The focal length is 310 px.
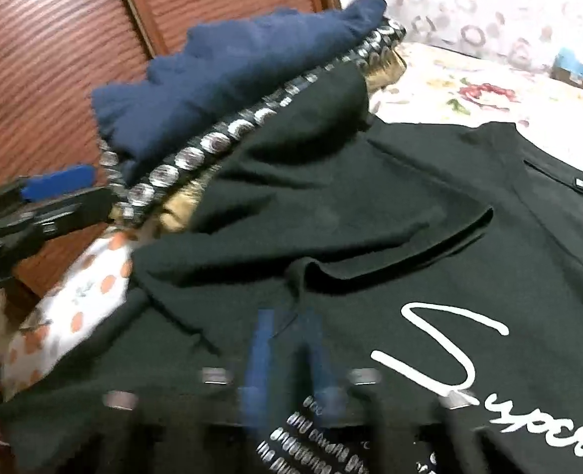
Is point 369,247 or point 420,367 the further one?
point 369,247

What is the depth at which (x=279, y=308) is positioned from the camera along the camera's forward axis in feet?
0.48

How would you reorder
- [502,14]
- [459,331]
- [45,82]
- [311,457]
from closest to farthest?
[311,457] < [459,331] < [45,82] < [502,14]

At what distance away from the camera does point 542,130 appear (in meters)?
0.55

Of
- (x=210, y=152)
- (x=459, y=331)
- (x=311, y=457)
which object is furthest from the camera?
(x=210, y=152)

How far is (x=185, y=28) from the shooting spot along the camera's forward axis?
0.63 meters

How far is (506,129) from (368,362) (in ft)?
0.67

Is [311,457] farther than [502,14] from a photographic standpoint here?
No

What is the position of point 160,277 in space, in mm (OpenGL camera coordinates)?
(-72, -22, -160)

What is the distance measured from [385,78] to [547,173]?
170 mm

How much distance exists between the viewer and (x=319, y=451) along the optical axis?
0.310ft

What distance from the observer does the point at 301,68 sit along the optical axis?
0.645 ft

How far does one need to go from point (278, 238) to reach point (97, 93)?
0.701 ft

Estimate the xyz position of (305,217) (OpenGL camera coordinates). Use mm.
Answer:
(8, 11, -174)

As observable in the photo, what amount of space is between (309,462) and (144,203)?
0.517 ft

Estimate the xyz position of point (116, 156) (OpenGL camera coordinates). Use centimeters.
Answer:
(-12.0, 5.5, -18.4)

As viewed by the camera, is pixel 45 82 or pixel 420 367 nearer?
pixel 420 367

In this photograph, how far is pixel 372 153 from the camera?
20.4 centimetres

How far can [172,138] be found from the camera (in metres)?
0.17

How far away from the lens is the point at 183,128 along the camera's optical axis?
0.565 ft

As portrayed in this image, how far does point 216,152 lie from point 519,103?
91.3 cm

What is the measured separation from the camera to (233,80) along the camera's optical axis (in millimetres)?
179

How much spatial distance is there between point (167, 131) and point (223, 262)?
88 millimetres
